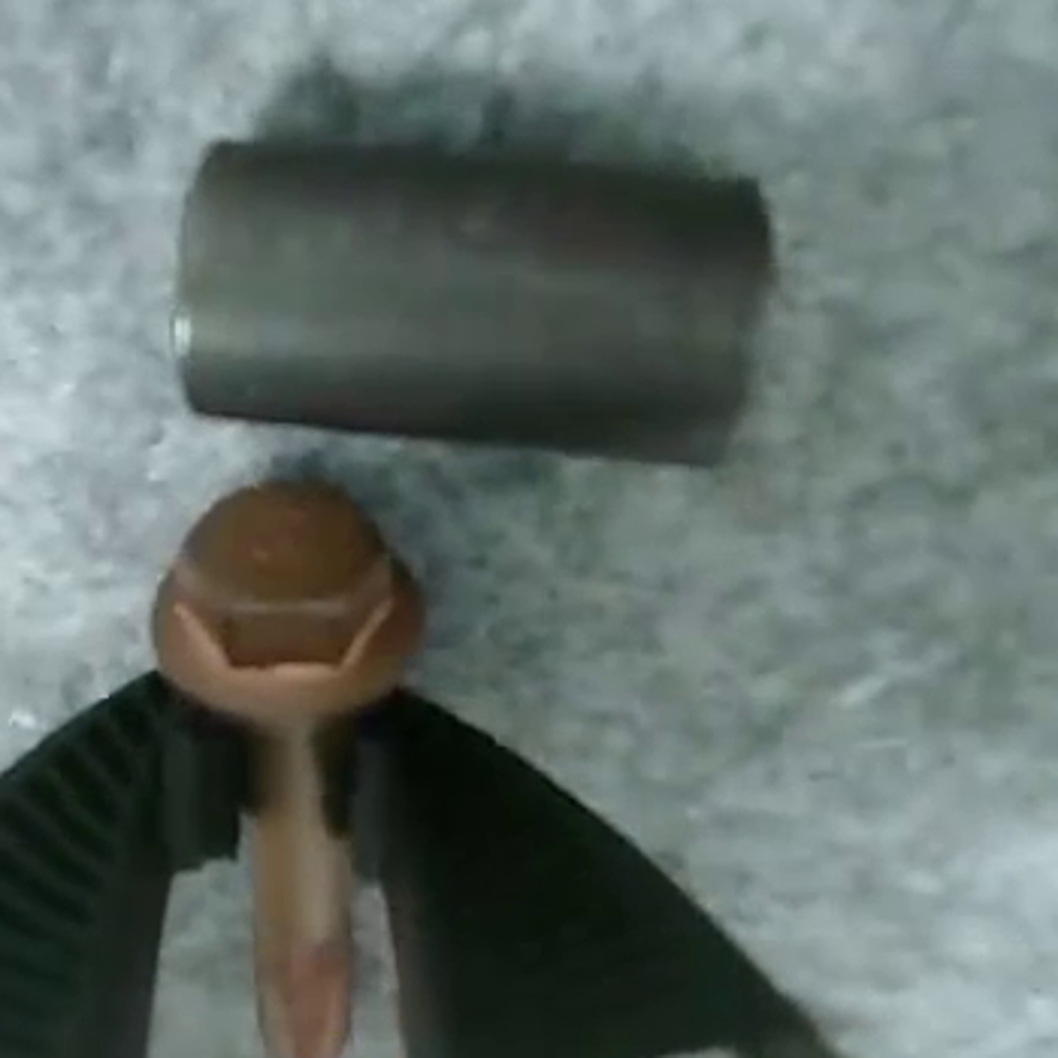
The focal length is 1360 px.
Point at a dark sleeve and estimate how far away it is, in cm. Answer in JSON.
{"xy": [476, 303], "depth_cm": 8.6}
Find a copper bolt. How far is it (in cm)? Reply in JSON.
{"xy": [288, 590], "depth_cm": 10.1}
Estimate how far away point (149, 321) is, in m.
0.104
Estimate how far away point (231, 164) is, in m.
0.088
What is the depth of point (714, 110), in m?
0.088
